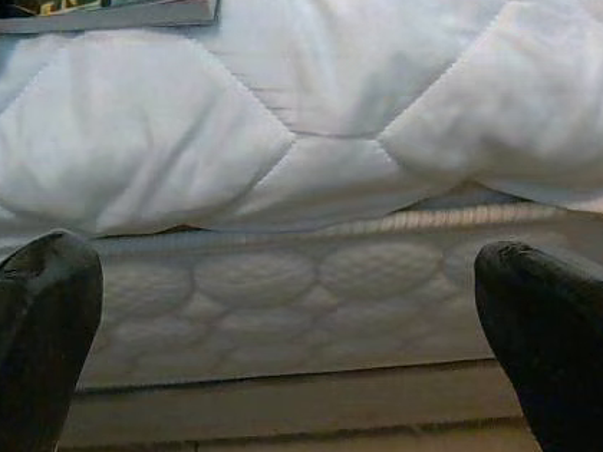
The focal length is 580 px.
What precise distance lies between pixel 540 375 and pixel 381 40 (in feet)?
0.627

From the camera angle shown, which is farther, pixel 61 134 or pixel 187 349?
pixel 187 349

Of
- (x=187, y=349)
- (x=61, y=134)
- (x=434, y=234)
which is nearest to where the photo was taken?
(x=61, y=134)

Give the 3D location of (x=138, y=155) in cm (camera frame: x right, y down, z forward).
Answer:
(-7.2, -3.1, 24.9)

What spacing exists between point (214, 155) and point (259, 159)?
20 millimetres

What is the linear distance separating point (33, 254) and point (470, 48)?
0.710 ft

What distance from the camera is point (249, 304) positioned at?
347mm

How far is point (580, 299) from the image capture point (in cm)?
7.7

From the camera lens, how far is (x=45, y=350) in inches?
2.82

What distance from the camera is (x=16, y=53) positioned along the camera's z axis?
9.79 inches

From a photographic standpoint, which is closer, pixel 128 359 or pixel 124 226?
pixel 124 226

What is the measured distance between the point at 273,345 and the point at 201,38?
22.3 centimetres

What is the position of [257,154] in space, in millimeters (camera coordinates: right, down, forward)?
(-19, -31, 253)

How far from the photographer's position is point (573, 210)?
29.8 centimetres

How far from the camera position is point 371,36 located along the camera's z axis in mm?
250

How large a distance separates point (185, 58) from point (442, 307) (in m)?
0.225

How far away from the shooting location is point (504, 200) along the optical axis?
29.9 cm

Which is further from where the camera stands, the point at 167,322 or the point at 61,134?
the point at 167,322

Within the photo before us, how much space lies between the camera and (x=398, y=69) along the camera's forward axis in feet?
0.821

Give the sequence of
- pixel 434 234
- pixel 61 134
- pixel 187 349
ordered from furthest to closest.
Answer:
1. pixel 187 349
2. pixel 434 234
3. pixel 61 134

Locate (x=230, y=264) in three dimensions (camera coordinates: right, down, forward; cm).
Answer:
(-3.8, 2.1, 31.0)

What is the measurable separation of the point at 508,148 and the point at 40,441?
0.238 m

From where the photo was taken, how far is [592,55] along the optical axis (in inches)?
10.09
